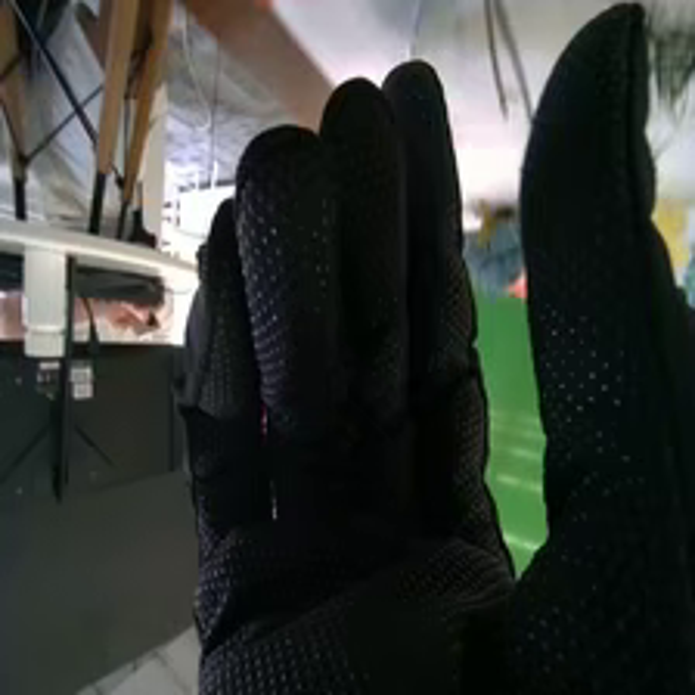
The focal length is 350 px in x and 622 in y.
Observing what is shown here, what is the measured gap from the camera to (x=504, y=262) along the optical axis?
0.735 ft
